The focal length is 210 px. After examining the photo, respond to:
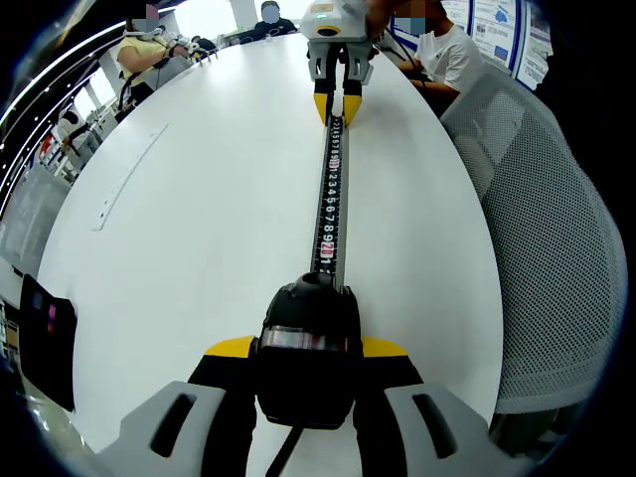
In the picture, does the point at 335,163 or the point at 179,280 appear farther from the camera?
the point at 335,163

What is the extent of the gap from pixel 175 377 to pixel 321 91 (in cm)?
37.8

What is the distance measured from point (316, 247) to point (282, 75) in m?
0.505

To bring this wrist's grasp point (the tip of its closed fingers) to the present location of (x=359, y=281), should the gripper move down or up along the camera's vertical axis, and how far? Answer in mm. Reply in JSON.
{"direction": "up", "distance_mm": 25}

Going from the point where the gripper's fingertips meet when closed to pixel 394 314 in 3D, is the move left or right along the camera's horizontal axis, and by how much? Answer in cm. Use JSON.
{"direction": "right", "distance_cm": 6.4}

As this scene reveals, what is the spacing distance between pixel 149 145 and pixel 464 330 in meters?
0.632

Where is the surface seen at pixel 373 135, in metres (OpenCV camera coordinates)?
(0.084, -0.148, 0.257)

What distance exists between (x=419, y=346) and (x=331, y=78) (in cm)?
33.0

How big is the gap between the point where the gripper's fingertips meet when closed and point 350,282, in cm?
6.9

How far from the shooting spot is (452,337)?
14.2 centimetres

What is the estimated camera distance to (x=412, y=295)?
0.536 feet

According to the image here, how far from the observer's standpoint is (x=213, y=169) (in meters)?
0.255

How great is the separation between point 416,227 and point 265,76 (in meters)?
0.547

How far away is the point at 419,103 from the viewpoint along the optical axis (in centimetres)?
30.0

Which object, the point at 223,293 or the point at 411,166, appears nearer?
the point at 223,293

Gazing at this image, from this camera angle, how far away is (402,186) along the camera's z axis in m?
0.214

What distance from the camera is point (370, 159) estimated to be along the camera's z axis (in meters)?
0.235

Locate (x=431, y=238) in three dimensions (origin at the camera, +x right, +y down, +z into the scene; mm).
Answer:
(118, -4, 184)

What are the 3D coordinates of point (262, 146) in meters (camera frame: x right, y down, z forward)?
(-0.069, -0.133, 0.265)

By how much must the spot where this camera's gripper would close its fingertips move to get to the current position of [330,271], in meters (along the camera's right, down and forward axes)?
(0.011, -0.034, 0.057)

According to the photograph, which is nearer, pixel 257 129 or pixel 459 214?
pixel 459 214

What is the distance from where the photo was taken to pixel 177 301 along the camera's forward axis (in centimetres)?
17.6

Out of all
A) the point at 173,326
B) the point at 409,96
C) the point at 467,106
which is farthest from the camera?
the point at 409,96

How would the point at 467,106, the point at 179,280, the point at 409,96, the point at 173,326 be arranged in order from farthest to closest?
1. the point at 409,96
2. the point at 467,106
3. the point at 179,280
4. the point at 173,326

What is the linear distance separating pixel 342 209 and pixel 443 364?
0.176 metres

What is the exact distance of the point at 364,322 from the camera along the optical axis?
0.159 m

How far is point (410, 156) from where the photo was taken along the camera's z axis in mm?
234
